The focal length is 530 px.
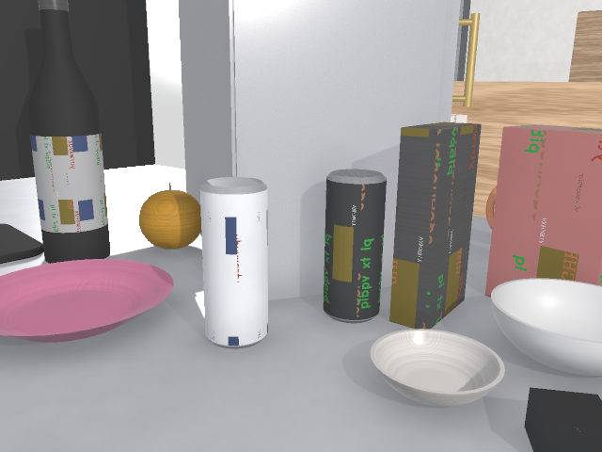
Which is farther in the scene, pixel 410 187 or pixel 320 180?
pixel 320 180

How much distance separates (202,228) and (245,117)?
120 mm

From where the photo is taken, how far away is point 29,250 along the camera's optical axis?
2.135 feet

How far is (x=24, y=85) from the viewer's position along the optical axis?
0.684 meters

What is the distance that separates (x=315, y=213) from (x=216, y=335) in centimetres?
16.1

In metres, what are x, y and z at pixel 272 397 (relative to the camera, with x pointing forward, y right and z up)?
(0.368, -0.020, -0.119)

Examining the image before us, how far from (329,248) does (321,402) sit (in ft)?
0.496

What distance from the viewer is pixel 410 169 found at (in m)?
0.446

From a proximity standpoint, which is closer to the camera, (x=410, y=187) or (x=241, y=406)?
(x=241, y=406)

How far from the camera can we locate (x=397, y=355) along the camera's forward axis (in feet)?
1.330

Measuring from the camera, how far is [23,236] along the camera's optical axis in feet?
2.313

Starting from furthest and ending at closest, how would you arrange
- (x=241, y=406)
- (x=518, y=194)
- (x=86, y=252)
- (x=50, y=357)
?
(x=86, y=252), (x=518, y=194), (x=50, y=357), (x=241, y=406)

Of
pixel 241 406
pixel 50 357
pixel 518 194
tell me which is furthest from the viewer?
pixel 518 194

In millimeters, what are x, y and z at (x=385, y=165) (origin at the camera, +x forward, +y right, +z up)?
(537, 85, 61)

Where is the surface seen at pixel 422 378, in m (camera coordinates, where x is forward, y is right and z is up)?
(0.388, 0.089, -0.111)

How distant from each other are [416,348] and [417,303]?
0.205ft

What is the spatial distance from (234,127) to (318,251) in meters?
0.149

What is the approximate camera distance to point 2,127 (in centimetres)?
67.5

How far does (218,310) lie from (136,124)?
1.553 ft

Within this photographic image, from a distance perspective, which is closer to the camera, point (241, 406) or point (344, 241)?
point (241, 406)

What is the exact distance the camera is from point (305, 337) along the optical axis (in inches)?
17.98

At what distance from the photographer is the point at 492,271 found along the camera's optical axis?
21.33 inches

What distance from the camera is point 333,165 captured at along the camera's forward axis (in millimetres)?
519
